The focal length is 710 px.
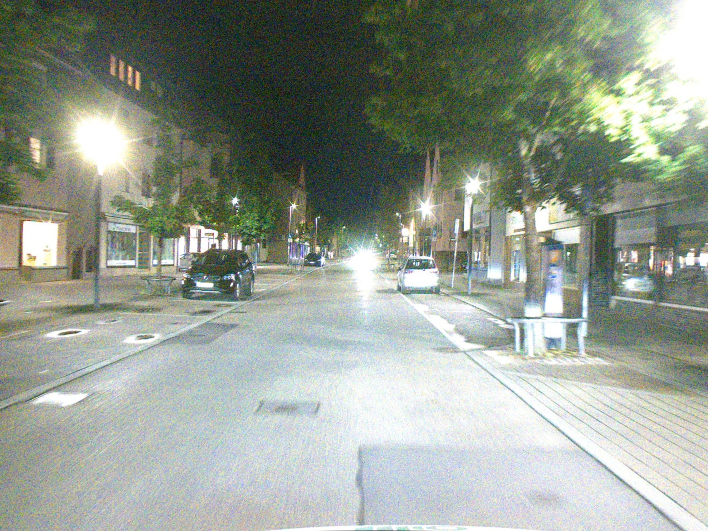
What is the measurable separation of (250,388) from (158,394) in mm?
1076

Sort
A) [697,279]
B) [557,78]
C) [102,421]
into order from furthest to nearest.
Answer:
[697,279] > [557,78] > [102,421]

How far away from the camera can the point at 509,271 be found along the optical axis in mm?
33971

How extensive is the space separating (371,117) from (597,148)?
4163 millimetres

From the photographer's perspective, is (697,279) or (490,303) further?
(490,303)

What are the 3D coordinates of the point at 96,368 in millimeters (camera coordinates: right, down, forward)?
(-3587, 1370, 10066)

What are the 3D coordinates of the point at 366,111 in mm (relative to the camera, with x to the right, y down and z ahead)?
(239, -2834, 13767)

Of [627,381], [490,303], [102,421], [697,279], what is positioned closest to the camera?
[102,421]

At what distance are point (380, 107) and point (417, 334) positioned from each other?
4.72 meters

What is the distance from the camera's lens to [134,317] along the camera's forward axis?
17.5 m

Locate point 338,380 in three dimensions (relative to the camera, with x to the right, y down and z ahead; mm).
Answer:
(-195, 1432, 9318)

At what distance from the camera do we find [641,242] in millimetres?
18766

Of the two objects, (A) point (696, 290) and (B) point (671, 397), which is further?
(A) point (696, 290)

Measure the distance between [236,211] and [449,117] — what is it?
2543 cm

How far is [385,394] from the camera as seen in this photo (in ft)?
27.6

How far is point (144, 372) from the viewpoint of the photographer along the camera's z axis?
9.92 m

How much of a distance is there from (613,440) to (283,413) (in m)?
3.17

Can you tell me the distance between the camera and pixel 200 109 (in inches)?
2651

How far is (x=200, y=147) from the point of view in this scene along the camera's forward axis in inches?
2416

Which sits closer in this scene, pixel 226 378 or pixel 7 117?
pixel 226 378

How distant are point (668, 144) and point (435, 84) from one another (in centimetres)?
389

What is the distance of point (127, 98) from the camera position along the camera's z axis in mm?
37885

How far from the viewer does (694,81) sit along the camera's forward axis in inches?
458
